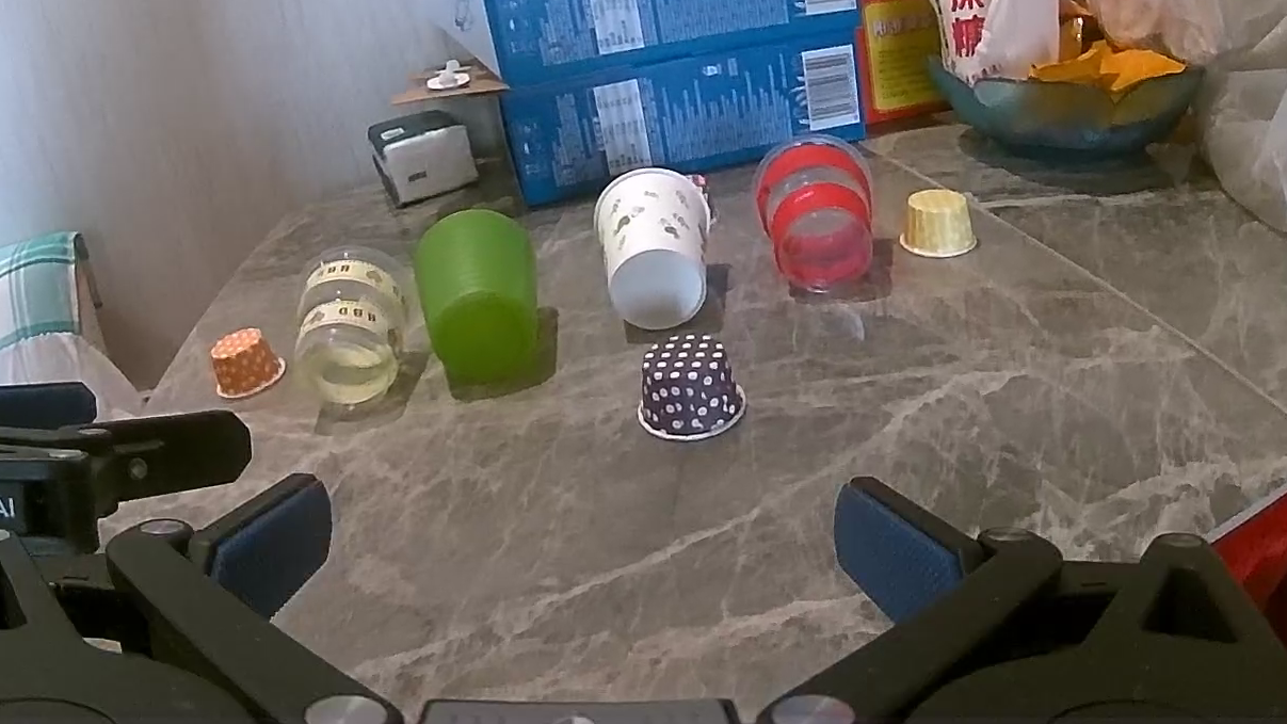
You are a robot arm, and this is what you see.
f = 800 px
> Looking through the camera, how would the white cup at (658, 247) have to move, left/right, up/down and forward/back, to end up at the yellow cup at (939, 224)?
Right 166 millimeters, then up 17 millimeters, then forward 25 millimeters.
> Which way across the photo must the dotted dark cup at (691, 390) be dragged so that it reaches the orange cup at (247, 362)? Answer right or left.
Left.
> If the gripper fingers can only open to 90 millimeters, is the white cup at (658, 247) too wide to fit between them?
No.
